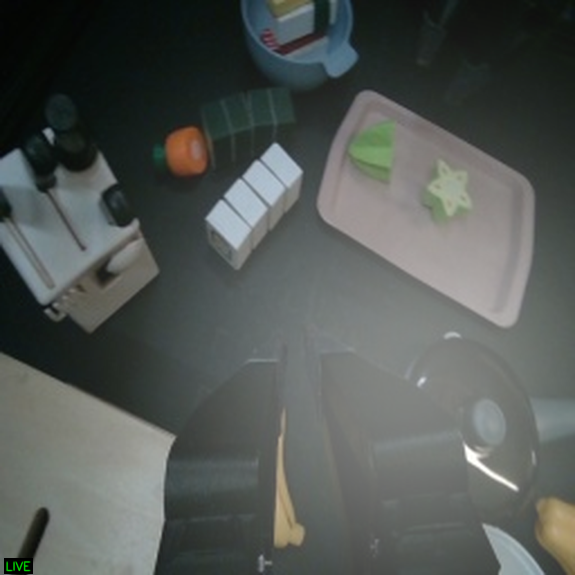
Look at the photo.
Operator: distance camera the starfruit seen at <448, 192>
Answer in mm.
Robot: approx. 331 mm
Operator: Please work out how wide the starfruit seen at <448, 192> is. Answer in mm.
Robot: approx. 40 mm
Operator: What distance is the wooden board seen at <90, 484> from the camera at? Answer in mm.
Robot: approx. 177 mm
